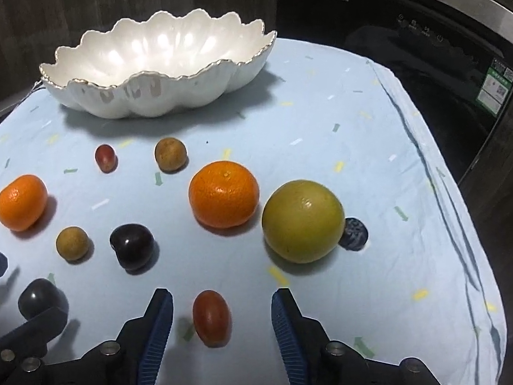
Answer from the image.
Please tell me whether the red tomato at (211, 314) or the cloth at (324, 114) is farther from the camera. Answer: the cloth
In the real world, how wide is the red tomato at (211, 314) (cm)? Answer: 1.9 cm
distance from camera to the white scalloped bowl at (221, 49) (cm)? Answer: 34.2 cm
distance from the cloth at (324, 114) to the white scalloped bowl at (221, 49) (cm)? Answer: 18.5 cm
